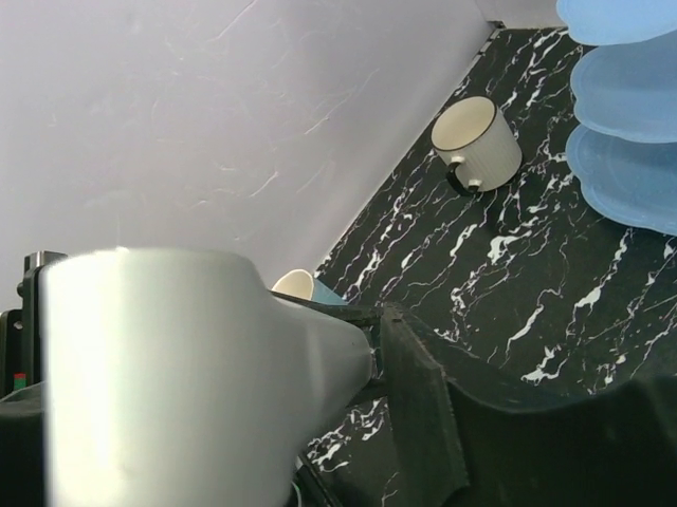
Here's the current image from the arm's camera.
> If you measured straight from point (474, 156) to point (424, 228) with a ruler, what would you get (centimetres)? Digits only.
13.3
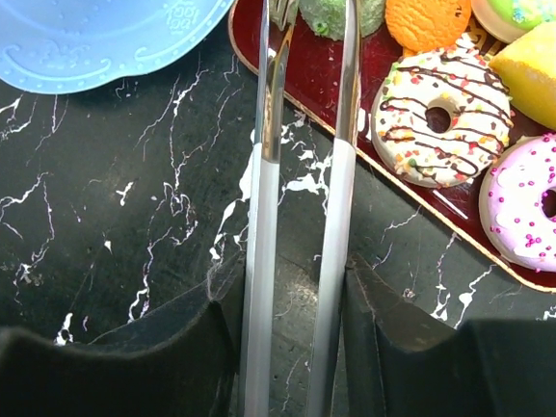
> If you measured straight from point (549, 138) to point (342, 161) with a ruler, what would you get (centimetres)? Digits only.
12.4
